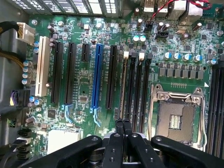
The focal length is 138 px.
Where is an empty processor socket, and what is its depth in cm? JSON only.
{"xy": [176, 120], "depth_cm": 19.3}
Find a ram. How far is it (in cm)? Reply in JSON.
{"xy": [122, 87], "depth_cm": 19.7}
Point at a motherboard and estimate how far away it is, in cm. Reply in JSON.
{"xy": [83, 80], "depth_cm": 20.5}
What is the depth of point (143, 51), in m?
0.191
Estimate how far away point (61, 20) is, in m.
0.207
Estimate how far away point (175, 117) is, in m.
0.193
